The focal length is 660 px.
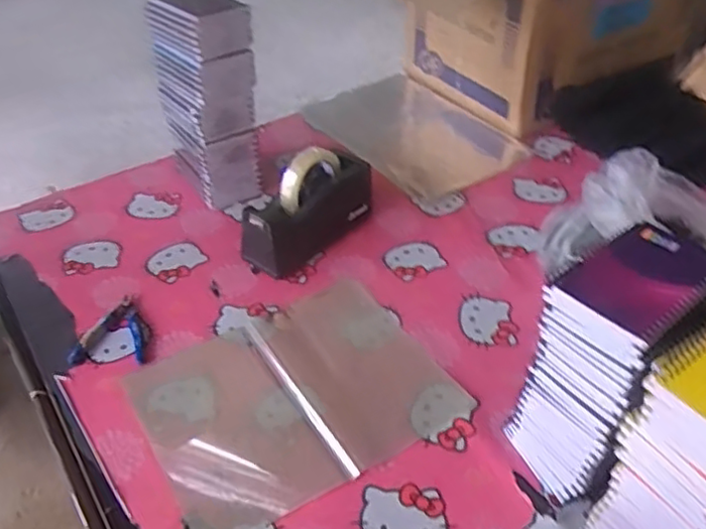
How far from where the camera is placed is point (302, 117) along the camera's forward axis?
4.280ft

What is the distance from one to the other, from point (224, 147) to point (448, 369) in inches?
18.98

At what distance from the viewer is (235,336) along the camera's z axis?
0.816m

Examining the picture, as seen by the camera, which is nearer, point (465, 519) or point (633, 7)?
point (465, 519)

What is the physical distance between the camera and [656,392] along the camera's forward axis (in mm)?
478

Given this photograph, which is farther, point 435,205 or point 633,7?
point 633,7

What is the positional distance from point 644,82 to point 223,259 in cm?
79.6

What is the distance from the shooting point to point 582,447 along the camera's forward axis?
579mm

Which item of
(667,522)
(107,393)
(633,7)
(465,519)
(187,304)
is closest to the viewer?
(667,522)

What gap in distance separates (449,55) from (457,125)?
136mm

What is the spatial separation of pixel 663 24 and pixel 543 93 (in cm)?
27.8

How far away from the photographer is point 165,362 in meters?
0.783

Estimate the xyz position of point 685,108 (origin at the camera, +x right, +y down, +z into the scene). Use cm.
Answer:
(57.7, -27.2, 115.9)

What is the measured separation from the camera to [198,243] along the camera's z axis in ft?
3.116

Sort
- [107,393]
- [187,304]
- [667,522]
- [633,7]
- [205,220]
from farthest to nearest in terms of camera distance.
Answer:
[633,7]
[205,220]
[187,304]
[107,393]
[667,522]

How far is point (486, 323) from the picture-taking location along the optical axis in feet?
2.733

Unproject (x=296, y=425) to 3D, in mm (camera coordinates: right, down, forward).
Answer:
(-62, 174, 707)

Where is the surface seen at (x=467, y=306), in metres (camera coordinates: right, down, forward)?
(0.148, 0.055, 0.856)

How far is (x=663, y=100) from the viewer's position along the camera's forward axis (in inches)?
45.84

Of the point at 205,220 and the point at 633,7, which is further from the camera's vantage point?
the point at 633,7

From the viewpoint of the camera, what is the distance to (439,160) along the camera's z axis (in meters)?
1.317

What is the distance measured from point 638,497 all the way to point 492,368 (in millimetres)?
251

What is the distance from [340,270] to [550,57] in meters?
0.549
